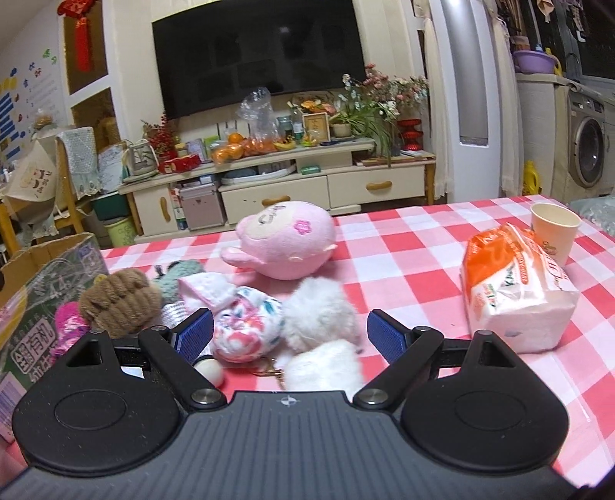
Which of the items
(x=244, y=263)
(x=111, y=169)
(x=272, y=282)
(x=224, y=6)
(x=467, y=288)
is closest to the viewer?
(x=467, y=288)

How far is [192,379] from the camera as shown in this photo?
6.2 centimetres

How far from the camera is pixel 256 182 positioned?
1.35 m

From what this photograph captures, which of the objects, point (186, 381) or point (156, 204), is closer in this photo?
point (186, 381)

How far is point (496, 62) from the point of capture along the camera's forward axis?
89.7 centimetres

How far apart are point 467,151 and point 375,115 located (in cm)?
50.8

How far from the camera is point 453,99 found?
1100mm

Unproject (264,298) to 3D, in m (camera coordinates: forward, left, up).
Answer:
(0.244, 0.026, -0.048)

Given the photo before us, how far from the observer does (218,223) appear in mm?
1413

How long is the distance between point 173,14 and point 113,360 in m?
1.83

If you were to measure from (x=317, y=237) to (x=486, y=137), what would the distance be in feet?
4.32

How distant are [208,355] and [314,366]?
0.10 meters

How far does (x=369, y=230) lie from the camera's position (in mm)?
420

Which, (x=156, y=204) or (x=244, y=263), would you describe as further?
(x=156, y=204)

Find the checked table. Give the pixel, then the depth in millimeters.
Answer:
(403,245), 367 millimeters

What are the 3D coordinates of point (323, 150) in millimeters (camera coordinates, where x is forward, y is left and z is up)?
(1294, -140, 434)

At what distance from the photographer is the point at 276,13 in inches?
45.96

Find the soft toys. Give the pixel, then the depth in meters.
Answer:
(250, 326), 0.220 meters

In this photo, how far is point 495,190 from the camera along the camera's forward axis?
118.2 centimetres
